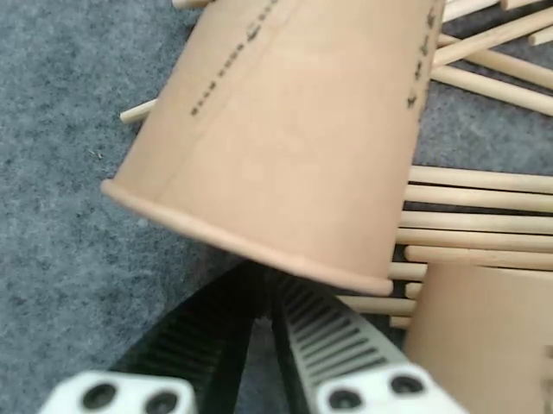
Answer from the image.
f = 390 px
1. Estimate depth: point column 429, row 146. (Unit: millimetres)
I'd say 137 millimetres.
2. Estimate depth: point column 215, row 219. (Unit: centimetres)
Somewhere near 6.8 centimetres.
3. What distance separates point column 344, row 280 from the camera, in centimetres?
7.4 centimetres from the camera.
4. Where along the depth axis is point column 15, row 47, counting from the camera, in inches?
Close to 6.3 inches.
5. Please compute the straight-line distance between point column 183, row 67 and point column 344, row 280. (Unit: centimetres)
About 5.6 centimetres, straight-line.
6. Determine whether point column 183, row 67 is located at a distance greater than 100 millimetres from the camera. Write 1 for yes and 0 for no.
0
